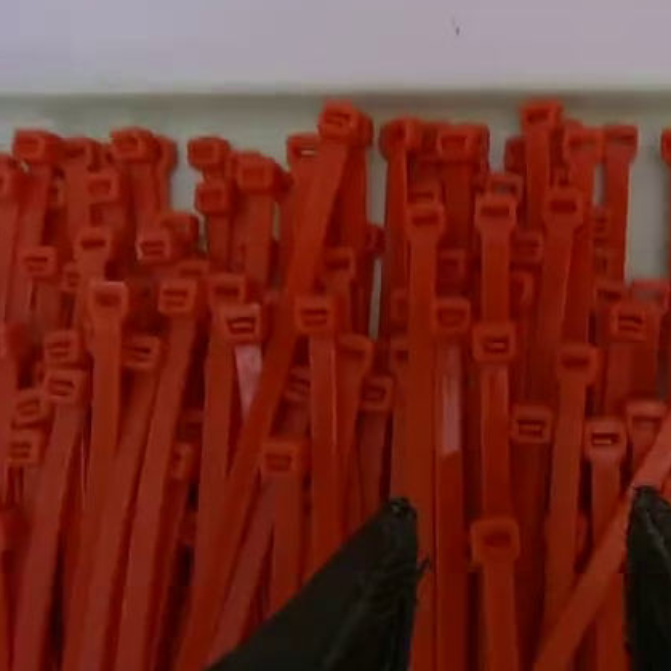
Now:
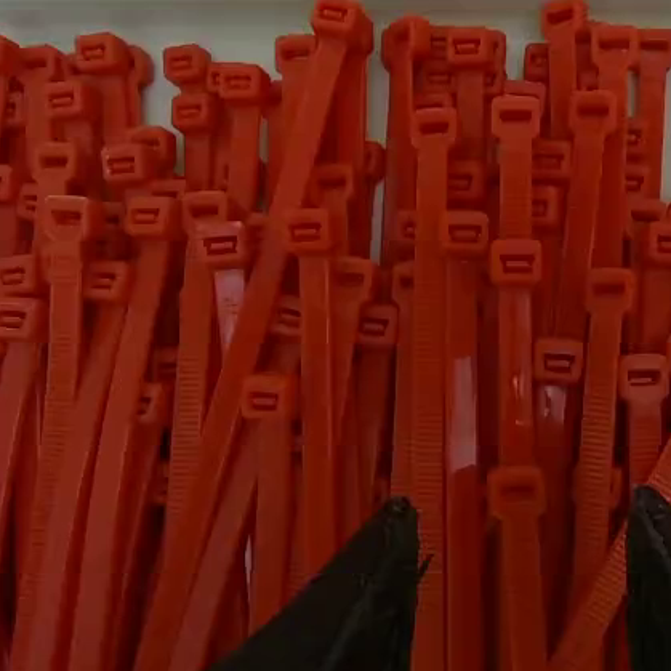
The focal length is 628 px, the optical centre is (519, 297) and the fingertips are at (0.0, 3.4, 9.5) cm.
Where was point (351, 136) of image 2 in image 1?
[353, 221]
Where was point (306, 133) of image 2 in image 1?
[314, 226]
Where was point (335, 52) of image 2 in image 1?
[339, 153]
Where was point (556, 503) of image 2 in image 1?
[529, 550]
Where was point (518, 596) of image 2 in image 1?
[496, 629]
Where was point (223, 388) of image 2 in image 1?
[244, 450]
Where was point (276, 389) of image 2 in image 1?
[289, 452]
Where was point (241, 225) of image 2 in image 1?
[258, 306]
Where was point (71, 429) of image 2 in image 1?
[112, 485]
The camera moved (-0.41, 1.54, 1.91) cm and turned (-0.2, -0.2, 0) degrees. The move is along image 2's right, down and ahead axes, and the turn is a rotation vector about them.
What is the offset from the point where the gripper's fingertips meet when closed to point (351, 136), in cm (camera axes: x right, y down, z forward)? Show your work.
Match in image 1: (353, 221)
Lens distortion: small
Without the rotation = (353, 221) rotated by (0.2, 0.2, 0) degrees = (355, 219)
Disparity in y = 219 - 136 = 83 px
Pixels from centre = 219 - 297 = -78 px
Depth = (focal length × move down - pixels from centre × move ahead) / disparity = (628 × 1.54 - (-78) × 1.91) / 83 = (967.12 - (-148.98)) / 83 = 1116.1 / 83 = 13.4 cm
Right of the camera = (x - centre x) × depth / focal length = (351 - 519) × 13.4 / 628 = -3.6 cm
Down from the camera = (y - centre y) × depth / focal length = (136 - 297) × 13.4 / 628 = -3.4 cm
From the fingertips = (right, down, depth) - fingertips = (-3.6, -3.4, 13.4) - (0.0, 3.4, 9.5) = (-3.6, -6.8, 3.9) cm
Is that point where the fingertips would close? no
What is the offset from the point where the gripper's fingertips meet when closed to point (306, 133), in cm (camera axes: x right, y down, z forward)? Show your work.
Match in image 1: (314, 226)
Lens distortion: small
Without the rotation = (314, 226) rotated by (0.2, 0.2, 0) degrees = (316, 224)
Disparity in y = 224 - 133 = 91 px
Pixels from centre = 224 - 297 = -73 px
Depth = (focal length × move down - pixels from centre × move ahead) / disparity = (628 × 1.54 - (-73) × 1.91) / 91 = (967.12 - (-139.43)) / 91 = 1106.55 / 91 = 12.2 cm
Right of the camera = (x - centre x) × depth / focal length = (306 - 519) × 12.2 / 628 = -4.1 cm
Down from the camera = (y - centre y) × depth / focal length = (133 - 297) × 12.2 / 628 = -3.2 cm
From the fingertips = (right, down, depth) - fingertips = (-4.1, -3.2, 12.2) - (0.0, 3.4, 9.5) = (-4.1, -6.6, 2.7) cm
Is that point where the fingertips would close? no
